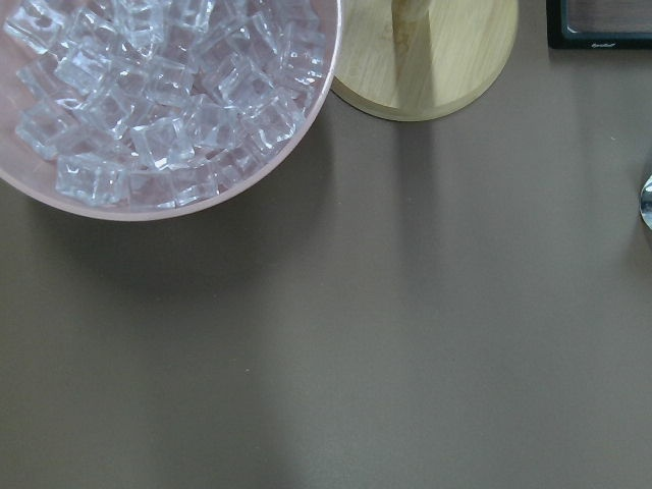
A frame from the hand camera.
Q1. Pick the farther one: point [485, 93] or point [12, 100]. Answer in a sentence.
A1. Between point [485, 93] and point [12, 100], the greater distance from the camera belongs to point [485, 93].

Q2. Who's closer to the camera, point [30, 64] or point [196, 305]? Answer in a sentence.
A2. Of point [30, 64] and point [196, 305], the camera is closer to point [30, 64].

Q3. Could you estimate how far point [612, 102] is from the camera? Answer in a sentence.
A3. Along the camera's viewing axis, point [612, 102] is 33.3 cm out.

